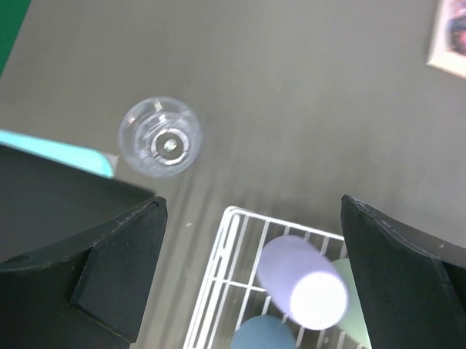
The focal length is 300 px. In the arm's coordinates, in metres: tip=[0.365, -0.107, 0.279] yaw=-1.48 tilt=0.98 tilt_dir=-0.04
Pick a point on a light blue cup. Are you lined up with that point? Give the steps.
Light blue cup: pixel (264, 331)
Where the gripper would land, going straight down: (218, 198)
Offset right in the picture ≈ 0.045 m
Offset up in the picture ≈ -0.145 m
Picture right, in the arm's axes = (cos(yaw), sin(yaw)) = (cos(-1.48), sin(-1.48)) = (0.091, -0.996)
Picture up, in the arm's axes = (-sin(yaw), cos(yaw)) = (0.996, 0.091)
Move = offset right × picture right + offset up × picture up = 0.045 × (0.091, -0.996) + (-0.145) × (0.996, 0.091) = (-0.140, -0.058) m
Target = tip + move = (0.365, -0.107) + (-0.140, -0.058) = (0.225, -0.165) m
Length of the move = √((-0.140)² + (-0.058)²) = 0.152 m
Lined up (within 0.02 m)? 0.152 ≥ 0.02, so no
